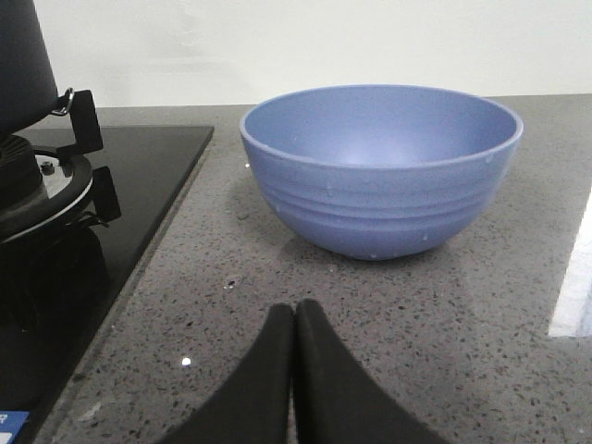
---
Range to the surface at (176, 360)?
Its depth is about 8 inches.

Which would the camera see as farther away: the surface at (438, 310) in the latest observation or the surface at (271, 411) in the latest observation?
The surface at (438, 310) in the latest observation is farther.

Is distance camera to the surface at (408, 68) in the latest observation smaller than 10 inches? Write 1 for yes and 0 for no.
0

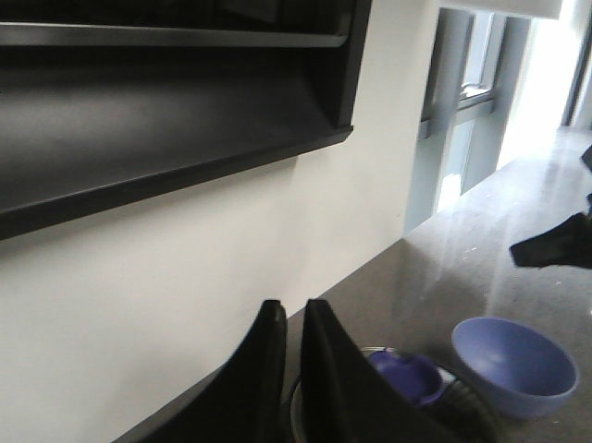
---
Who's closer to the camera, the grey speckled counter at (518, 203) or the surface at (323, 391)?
I'd say the surface at (323, 391).

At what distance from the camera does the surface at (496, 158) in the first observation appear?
I'd estimate 8 inches.

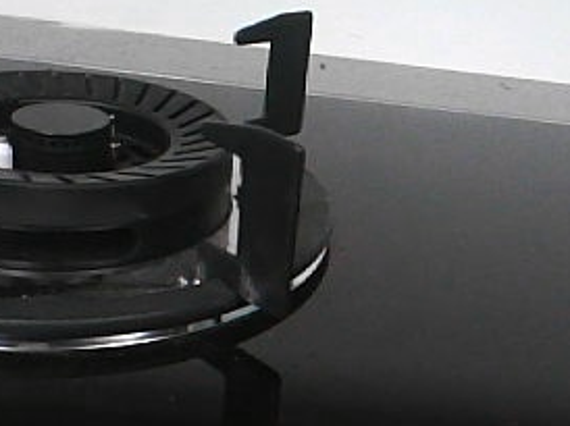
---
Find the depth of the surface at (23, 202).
Roughly 11 inches.

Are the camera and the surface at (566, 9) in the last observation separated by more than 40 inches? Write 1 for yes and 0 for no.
0

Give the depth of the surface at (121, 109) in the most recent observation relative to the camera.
Depth: 14 inches.

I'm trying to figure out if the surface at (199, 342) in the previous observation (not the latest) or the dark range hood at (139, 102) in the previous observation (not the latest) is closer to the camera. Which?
Going with the dark range hood at (139, 102) in the previous observation (not the latest).

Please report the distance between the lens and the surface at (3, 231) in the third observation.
11 inches or so.

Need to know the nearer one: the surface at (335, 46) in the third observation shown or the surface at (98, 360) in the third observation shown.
It looks like the surface at (98, 360) in the third observation shown is nearer.

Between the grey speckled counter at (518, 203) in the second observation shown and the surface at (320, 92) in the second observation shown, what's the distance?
Somewhere around 36 inches.

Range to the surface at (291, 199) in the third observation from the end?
The surface at (291, 199) in the third observation from the end sits about 8 inches away.

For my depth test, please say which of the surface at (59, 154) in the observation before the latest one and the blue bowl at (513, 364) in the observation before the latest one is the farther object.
The farther one is the blue bowl at (513, 364) in the observation before the latest one.

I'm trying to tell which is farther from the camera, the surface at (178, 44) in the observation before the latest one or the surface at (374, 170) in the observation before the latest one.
The farther one is the surface at (374, 170) in the observation before the latest one.

